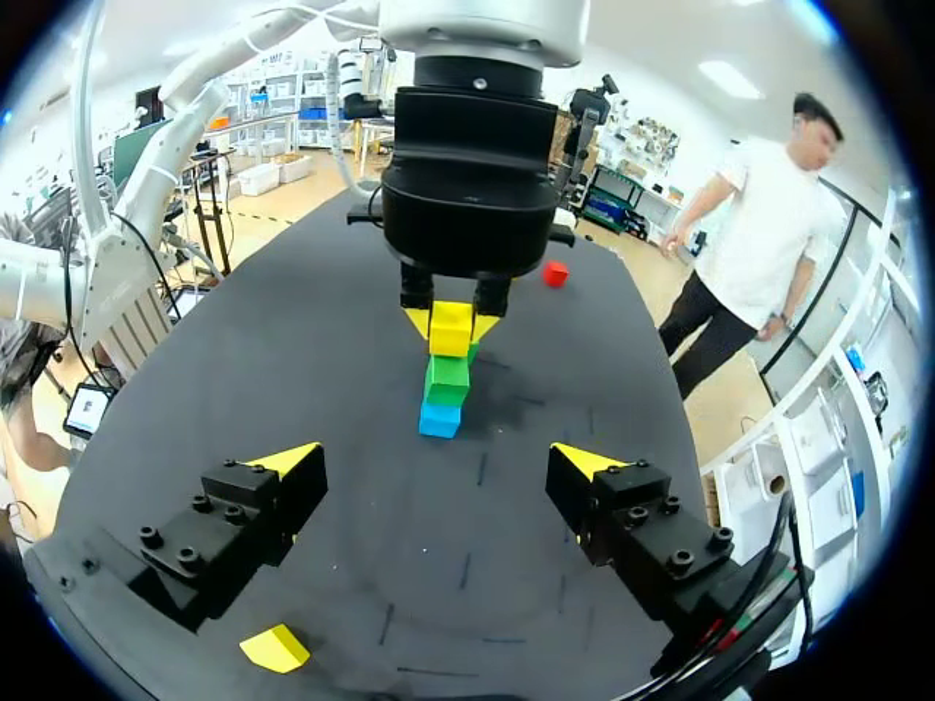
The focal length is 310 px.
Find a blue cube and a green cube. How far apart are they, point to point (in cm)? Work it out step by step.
Blue cube: at (440, 422), depth: about 24.4 cm
Green cube: at (449, 373), depth: about 23.7 cm
Difference across the image: about 4.2 cm
Depth difference = 24.4 - 23.7 = 0.7 cm
Straight-line distance = sqrt(difference across the image^2 + depth difference^2) = sqrt(4.2^2 + 0.7^2) = 4.3 cm
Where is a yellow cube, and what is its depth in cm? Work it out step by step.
Position in the image: (453, 317)
Opposite edges: (448, 355), (453, 302)
Span in pixels = sqrt((453 - 448)^2 + (355 - 302)^2) = 53 px
Actual span: about 4.1 cm
Distance from the camera = focal length * actual span / span in pixels = 310 * 4.1 / 53 = 24.0 cm
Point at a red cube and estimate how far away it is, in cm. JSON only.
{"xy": [552, 273], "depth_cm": 46.9}
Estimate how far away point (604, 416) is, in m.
0.308
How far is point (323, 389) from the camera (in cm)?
26.9
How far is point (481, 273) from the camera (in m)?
0.107
